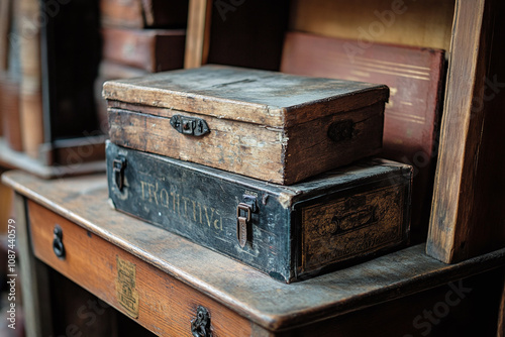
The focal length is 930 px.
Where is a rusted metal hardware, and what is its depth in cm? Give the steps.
Position in the image: (189, 125)
Edge pixels: (170, 120), (209, 130)
Apparent span = √((209 − 170)² + (130 − 120)²) = 40 px
Physical span ≈ 5.4 cm
Depth = focal length × physical span / apparent span = 930 × 5.4 / 40 = 125.5 cm
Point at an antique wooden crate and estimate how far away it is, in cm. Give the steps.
Position in the image: (270, 212)
Edge pixels: (109, 194), (406, 227)
Apparent span = √((406 − 109)² + (227 − 194)²) = 299 px
Physical span ≈ 38.2 cm
Depth = focal length × physical span / apparent span = 930 × 38.2 / 299 = 118.8 cm
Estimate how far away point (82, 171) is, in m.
1.64
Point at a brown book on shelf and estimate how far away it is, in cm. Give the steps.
Position in the image: (402, 105)
Edge pixels: (301, 32), (430, 204)
Apparent span = √((430 − 301)² + (204 − 32)²) = 215 px
Physical span ≈ 31.8 cm
Depth = focal length × physical span / apparent span = 930 × 31.8 / 215 = 137.6 cm
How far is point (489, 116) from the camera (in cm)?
117.8
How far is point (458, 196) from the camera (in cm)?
118.2
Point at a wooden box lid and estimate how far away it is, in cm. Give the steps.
Position in the image: (246, 94)
Edge pixels: (103, 88), (386, 100)
Apparent span = √((386 − 103)² + (100 − 88)²) = 283 px
Physical span ≈ 37.3 cm
Depth = focal length × physical span / apparent span = 930 × 37.3 / 283 = 122.6 cm
